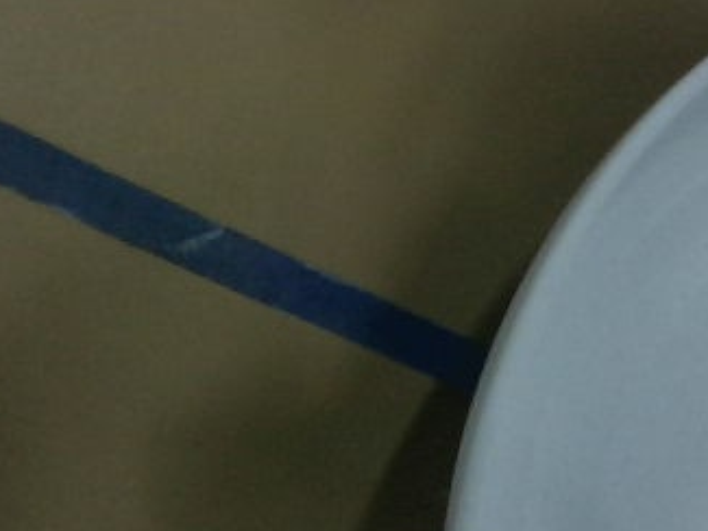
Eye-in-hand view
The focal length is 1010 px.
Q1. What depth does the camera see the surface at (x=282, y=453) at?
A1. 19.4 cm.

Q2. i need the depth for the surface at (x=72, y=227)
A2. 17.3 cm.

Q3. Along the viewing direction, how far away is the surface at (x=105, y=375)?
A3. 18.2 cm.

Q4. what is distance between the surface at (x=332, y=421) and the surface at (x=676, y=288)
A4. 7.6 cm.

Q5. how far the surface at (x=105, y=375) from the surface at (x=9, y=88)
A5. 5.3 cm.

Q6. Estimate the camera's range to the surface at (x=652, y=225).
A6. 20.1 cm.

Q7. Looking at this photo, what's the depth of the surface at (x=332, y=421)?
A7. 19.4 cm.

